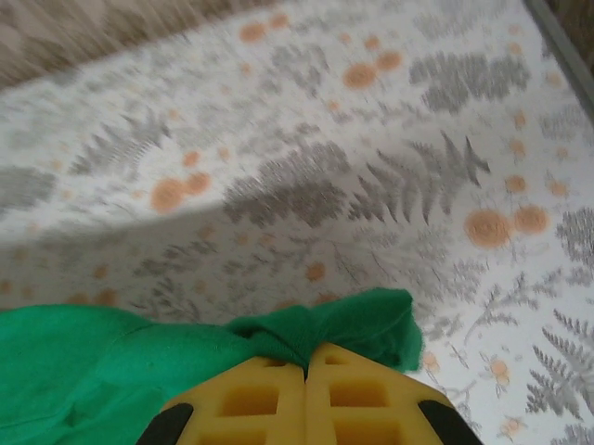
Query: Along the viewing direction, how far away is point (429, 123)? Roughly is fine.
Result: approximately 41 centimetres
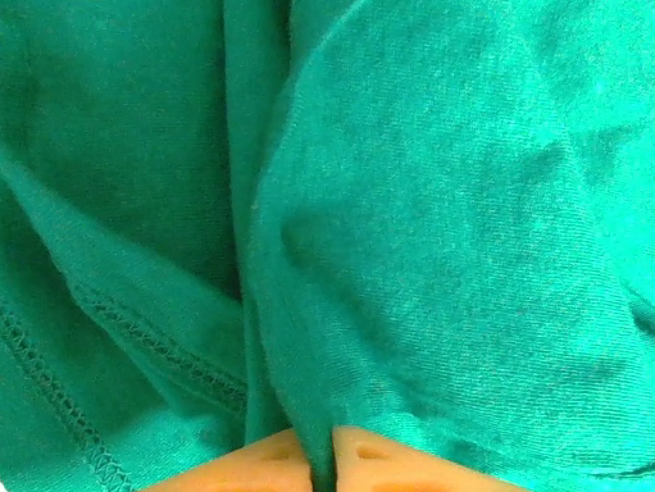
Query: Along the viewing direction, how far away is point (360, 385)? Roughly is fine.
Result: approximately 10 centimetres
